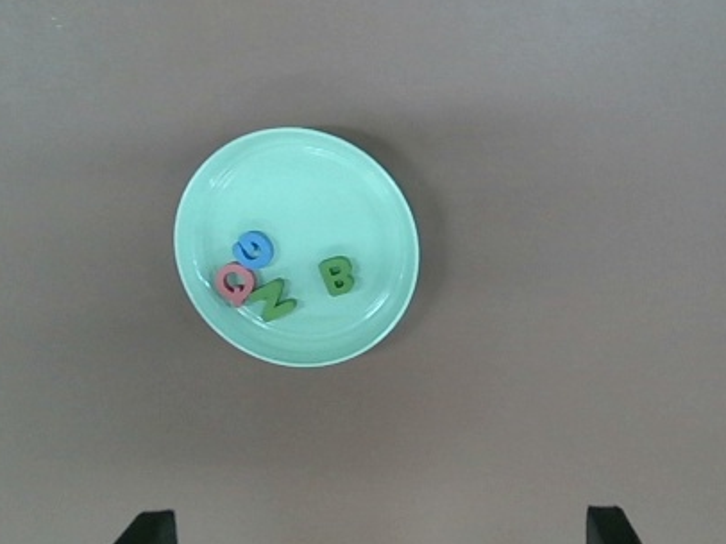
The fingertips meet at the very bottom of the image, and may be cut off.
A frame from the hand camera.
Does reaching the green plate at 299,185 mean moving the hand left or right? left
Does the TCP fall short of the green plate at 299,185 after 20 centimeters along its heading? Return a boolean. true
